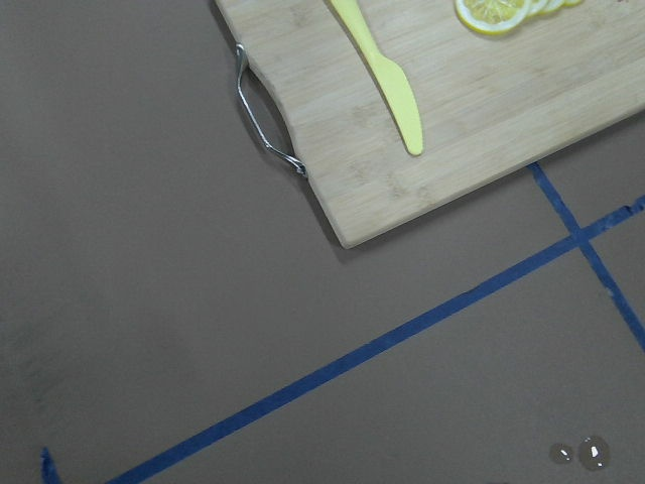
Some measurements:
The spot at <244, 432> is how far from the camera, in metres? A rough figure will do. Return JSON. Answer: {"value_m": 0.31}
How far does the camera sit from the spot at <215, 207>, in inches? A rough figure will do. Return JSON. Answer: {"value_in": 13}
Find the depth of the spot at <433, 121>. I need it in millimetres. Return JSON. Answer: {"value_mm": 345}
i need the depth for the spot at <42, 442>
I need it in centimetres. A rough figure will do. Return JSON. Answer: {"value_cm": 30}
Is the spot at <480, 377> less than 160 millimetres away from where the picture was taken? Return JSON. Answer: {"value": false}
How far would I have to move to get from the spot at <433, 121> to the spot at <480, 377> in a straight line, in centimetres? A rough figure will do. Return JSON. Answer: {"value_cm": 19}
